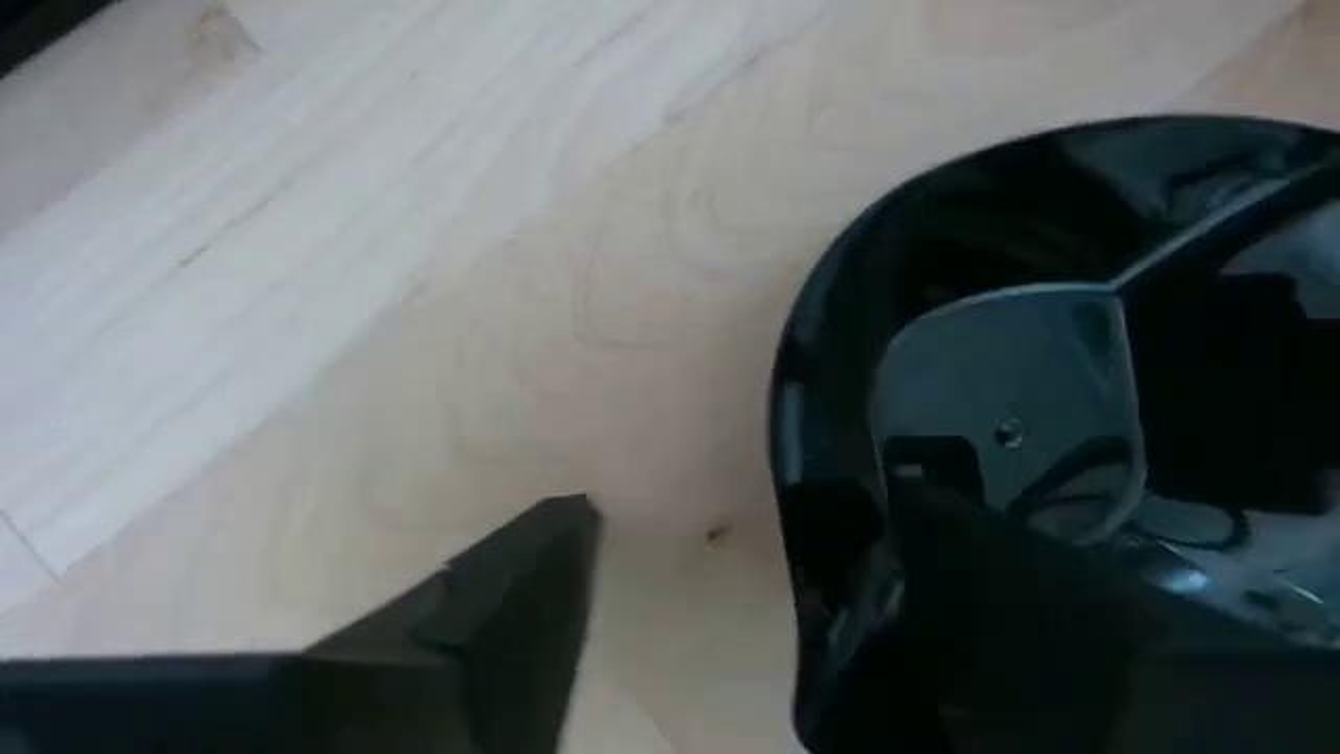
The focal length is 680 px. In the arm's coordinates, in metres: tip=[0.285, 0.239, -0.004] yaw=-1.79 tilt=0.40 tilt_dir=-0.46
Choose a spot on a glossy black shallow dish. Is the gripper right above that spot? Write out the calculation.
Glossy black shallow dish: at (1165, 216)
Spot straight below the gripper: (738, 502)
Error right in the image ≈ 0.056 m
Error up in the image ≈ 0.041 m
Image right, in the arm's axes = (cos(yaw), sin(yaw)) = (cos(-1.79), sin(-1.79)) = (-0.217, -0.976)
Image up, in the arm's axes = (-sin(yaw), cos(yaw)) = (0.976, -0.217)
Move = error right · image right + error up · image up = 0.056 · (-0.217, -0.976) + 0.041 · (0.976, -0.217) = (0.028, -0.064) m
Target = tip + move = (0.285, 0.239) + (0.028, -0.064) = (0.313, 0.175) m
Length of the move = √(0.028² + (-0.064)²) = 0.070 m
Lined up (within 0.02 m)? 0.070 ≥ 0.02, so no
